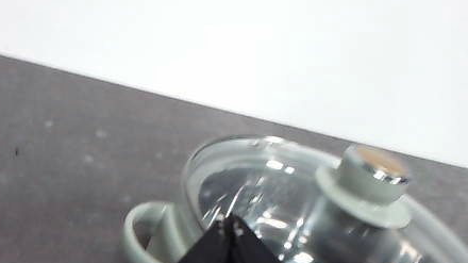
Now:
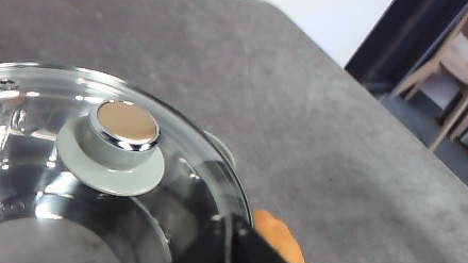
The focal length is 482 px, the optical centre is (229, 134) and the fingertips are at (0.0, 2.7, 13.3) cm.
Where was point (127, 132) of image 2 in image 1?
[382, 165]
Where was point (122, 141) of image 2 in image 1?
[377, 173]
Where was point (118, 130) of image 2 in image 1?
[375, 162]
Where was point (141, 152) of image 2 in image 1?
[392, 186]
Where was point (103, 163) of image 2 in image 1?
[358, 194]
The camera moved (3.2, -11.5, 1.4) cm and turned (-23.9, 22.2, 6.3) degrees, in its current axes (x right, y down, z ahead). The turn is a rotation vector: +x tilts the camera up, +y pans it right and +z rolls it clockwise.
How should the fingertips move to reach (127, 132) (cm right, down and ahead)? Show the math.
In image 1: (382, 165)
Lens distortion: small
Without the rotation = (382, 165) rotated by (23.9, -22.2, -6.3) degrees = (182, -50)
Disparity in y = -50 - 132 = -182 px
Pixels from centre = -50 - 134 = -184 px
Depth = (focal length × move down - pixels from centre × move ahead) / disparity = (482 × (-11.5) - (-184) × 1.4) / (-182) = (-5543 - (-257.6)) / (-182) = -5285.4 / (-182) = 29.0 cm
Right of the camera = (x - centre x) × depth / focal length = (127 - 229) × 29.0 / 482 = -6.1 cm
Down from the camera = (y - centre y) × depth / focal length = (132 - 134) × 29.0 / 482 = -0.1 cm
From the fingertips = (right, down, depth) - fingertips = (-6.1, -0.1, 29.0) - (0.0, 2.7, 13.3) = (-6.1, -2.8, 15.7) cm
Would the fingertips close on that exact spot? no
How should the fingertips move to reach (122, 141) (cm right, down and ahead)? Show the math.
In image 1: (377, 173)
Lens distortion: small
Without the rotation = (377, 173) rotated by (23.9, -22.2, -6.3) degrees = (178, -41)
Disparity in y = -41 - 141 = -182 px
Pixels from centre = -41 - 134 = -175 px
Depth = (focal length × move down - pixels from centre × move ahead) / disparity = (482 × (-11.5) - (-175) × 1.4) / (-182) = (-5543 - (-245)) / (-182) = -5298 / (-182) = 29.1 cm
Right of the camera = (x - centre x) × depth / focal length = (122 - 229) × 29.1 / 482 = -6.5 cm
Down from the camera = (y - centre y) × depth / focal length = (141 - 134) × 29.1 / 482 = 0.4 cm
From the fingertips = (right, down, depth) - fingertips = (-6.5, 0.4, 29.1) - (0.0, 2.7, 13.3) = (-6.5, -2.3, 15.8) cm
Would the fingertips close on that exact spot? no
